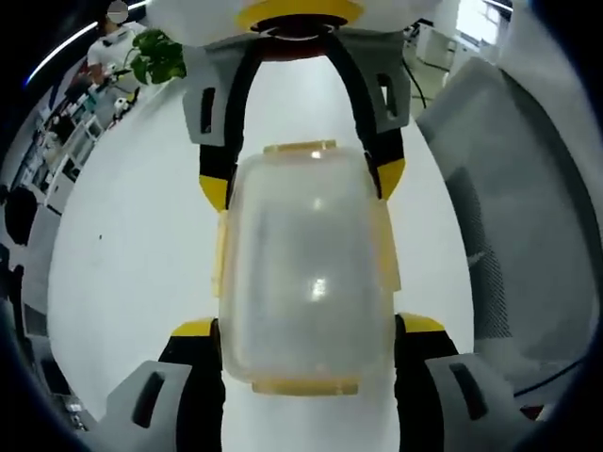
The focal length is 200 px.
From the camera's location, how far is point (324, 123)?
10.81 inches

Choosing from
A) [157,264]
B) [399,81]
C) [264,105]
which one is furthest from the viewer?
[264,105]

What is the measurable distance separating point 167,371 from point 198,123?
120mm

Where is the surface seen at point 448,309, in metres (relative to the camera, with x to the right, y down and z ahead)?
(0.150, 0.087, 0.158)

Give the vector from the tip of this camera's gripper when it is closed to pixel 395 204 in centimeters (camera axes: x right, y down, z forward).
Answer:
(10.3, -7.5, 8.6)

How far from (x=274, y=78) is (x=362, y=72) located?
406mm

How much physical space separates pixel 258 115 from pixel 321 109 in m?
0.108

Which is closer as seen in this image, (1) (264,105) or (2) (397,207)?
(2) (397,207)

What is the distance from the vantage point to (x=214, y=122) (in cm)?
8.7

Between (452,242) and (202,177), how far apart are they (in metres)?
0.252

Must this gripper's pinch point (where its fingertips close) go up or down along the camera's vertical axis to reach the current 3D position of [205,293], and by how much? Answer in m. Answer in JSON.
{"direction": "down", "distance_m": 0.021}

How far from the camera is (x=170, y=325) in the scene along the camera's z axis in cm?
17.3

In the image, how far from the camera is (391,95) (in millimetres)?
87

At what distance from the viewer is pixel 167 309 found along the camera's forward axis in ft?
0.592

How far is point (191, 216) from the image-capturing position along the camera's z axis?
0.228 metres

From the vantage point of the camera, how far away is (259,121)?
0.956 feet

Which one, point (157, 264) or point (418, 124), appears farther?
point (418, 124)

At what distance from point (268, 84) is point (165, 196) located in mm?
316

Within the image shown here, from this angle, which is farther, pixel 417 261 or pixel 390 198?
pixel 390 198

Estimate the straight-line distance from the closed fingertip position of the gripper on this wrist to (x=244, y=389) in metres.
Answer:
0.127

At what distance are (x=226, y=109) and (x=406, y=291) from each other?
0.206 meters

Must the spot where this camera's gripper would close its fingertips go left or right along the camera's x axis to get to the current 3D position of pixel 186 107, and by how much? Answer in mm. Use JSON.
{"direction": "left", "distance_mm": 62}

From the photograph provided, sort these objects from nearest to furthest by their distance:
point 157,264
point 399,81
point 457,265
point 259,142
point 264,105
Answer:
point 399,81 < point 457,265 < point 157,264 < point 259,142 < point 264,105

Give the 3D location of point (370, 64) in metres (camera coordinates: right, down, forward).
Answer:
(0.032, -0.080, 0.071)

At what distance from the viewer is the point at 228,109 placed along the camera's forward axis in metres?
0.084

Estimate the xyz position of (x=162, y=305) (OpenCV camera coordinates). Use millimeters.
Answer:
(-176, 96, 183)

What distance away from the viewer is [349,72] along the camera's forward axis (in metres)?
0.080
